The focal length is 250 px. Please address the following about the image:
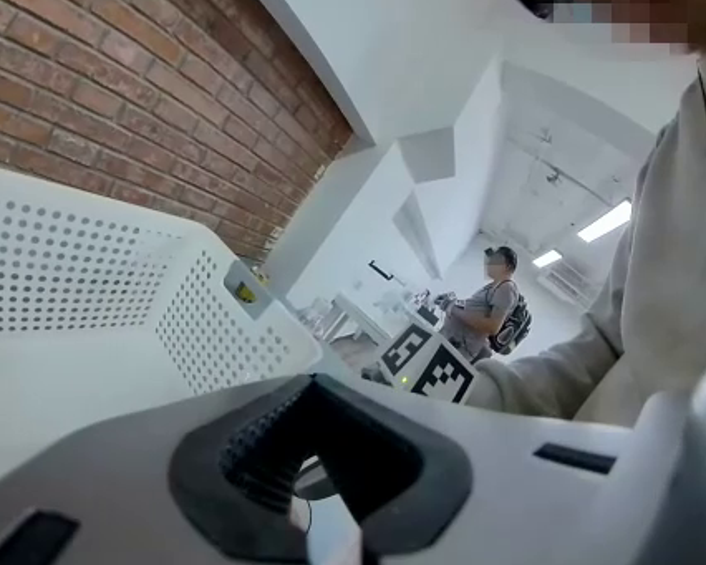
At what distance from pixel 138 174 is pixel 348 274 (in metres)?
1.03

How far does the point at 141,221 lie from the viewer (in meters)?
0.23

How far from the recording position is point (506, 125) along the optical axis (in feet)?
7.76

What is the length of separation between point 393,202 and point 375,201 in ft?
0.59

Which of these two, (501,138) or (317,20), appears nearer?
(317,20)

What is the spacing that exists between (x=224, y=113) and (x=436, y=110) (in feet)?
2.52

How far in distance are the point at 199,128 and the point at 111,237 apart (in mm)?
481

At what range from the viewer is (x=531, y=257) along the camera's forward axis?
17.384 feet

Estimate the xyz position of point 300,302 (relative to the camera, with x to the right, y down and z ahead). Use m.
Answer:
(-0.236, 0.093, 1.121)

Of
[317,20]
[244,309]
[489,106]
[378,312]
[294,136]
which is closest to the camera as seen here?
[244,309]

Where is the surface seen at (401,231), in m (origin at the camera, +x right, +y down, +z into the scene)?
(0.446, -0.456, 2.216)

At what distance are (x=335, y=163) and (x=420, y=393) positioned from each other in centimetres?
98.4

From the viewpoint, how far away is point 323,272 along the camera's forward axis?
1.11 m

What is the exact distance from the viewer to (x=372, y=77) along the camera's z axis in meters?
0.65

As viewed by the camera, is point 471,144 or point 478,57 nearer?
point 478,57

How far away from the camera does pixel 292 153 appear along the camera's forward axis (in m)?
0.80

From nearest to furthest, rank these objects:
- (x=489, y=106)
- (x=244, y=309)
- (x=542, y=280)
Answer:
(x=244, y=309), (x=489, y=106), (x=542, y=280)

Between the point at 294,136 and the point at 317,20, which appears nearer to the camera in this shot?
the point at 317,20

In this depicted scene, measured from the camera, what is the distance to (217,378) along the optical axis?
30.0 cm

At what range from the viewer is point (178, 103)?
1.371 feet

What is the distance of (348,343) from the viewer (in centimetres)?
278.9

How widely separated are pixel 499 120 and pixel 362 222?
2.24 m

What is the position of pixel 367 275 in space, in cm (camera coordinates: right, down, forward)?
(11.2, -5.2, 197.4)
